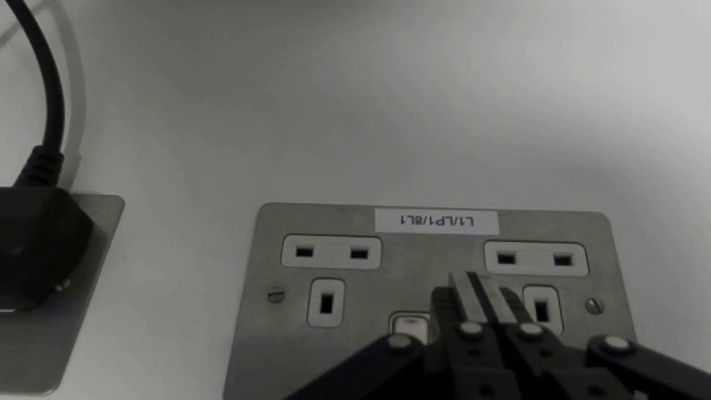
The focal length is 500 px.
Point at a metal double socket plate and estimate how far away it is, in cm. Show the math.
Pixel: (293, 347)
Opposite edges: (238, 311), (613, 241)
Span in pixels = √((613 - 238)² + (311 - 241)²) = 381 px
Actual span ≈ 15.1 cm
Depth = focal length · actual span / span in pixels = 500 · 15.1 / 381 = 19.8 cm
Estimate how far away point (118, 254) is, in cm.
20.5
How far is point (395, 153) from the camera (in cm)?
22.8
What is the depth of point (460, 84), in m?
0.25
